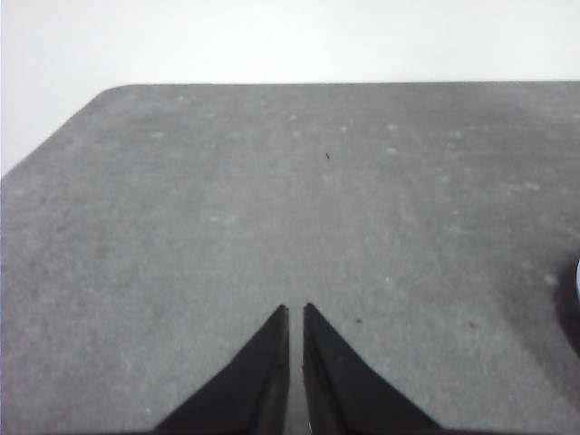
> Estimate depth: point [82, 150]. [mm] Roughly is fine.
489
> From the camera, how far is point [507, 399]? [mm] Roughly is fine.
228
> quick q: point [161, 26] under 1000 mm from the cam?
yes
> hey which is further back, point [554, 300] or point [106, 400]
point [554, 300]
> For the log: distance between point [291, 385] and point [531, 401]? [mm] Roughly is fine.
132
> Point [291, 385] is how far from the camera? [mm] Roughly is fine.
237
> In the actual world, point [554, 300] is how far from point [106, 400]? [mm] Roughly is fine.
295
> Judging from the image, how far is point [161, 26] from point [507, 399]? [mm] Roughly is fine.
666
